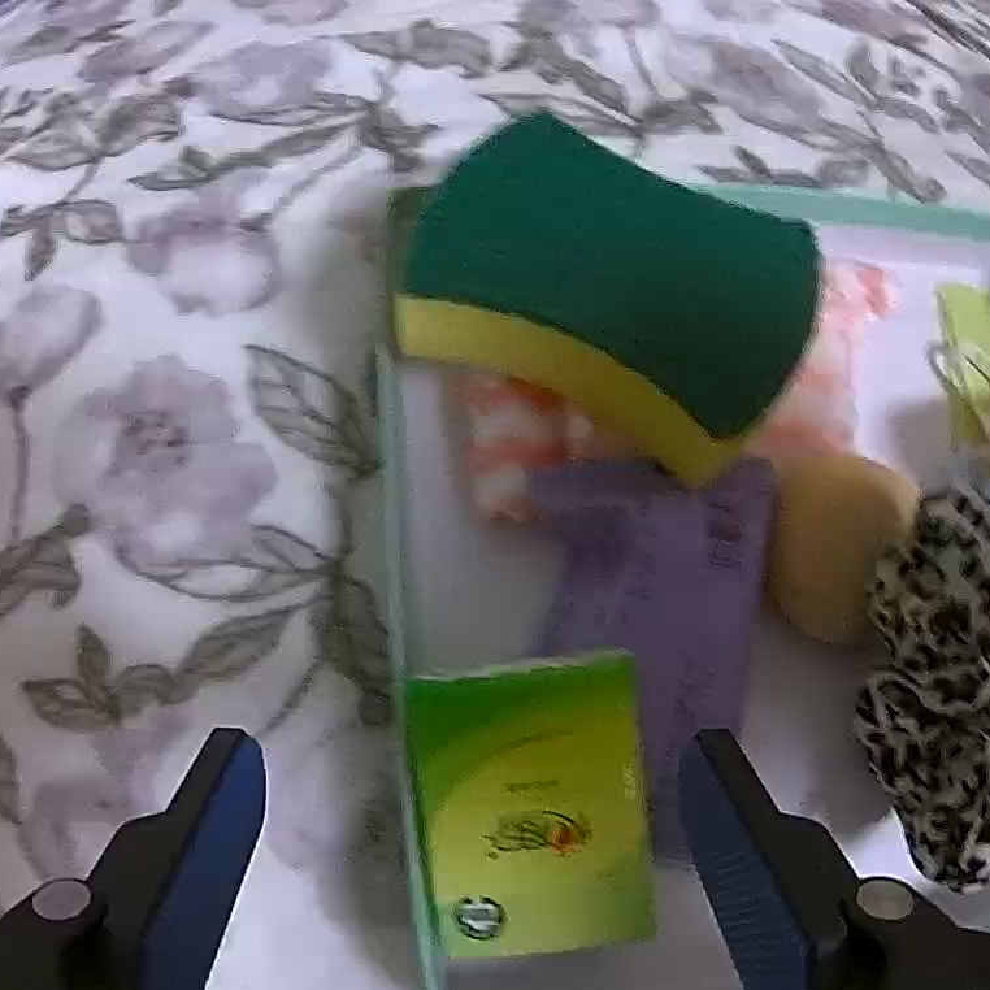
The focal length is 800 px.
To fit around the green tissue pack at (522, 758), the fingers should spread 46mm.
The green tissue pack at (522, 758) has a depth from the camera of 154mm.
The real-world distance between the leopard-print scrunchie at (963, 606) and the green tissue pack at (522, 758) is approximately 103mm.
